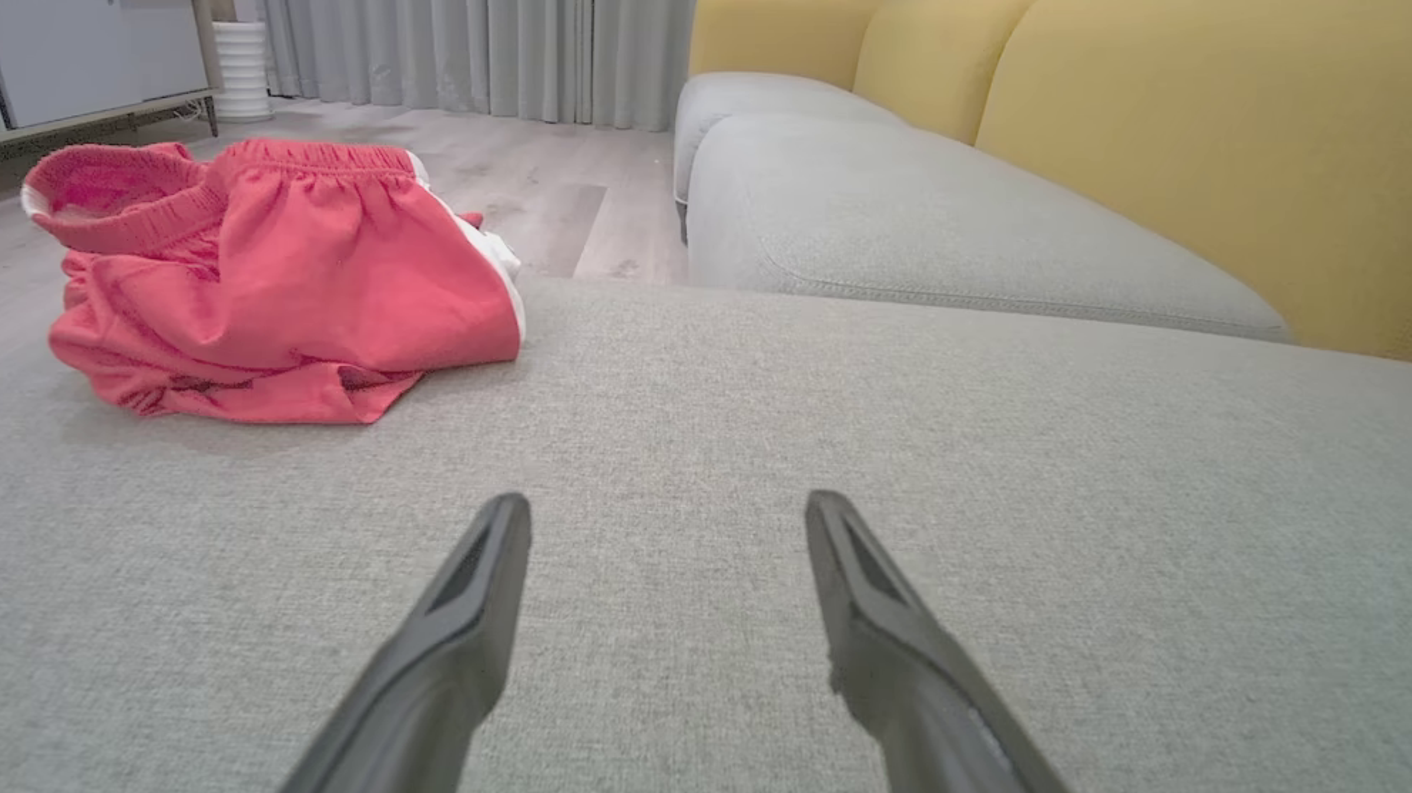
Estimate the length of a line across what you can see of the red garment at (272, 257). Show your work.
Real size ~ 11.5 cm
Endpoints: (272, 140), (272, 422)
Size in pixels = 422 - 140 = 282 px
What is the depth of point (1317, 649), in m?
0.210
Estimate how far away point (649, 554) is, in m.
0.223
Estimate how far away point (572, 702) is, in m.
0.181
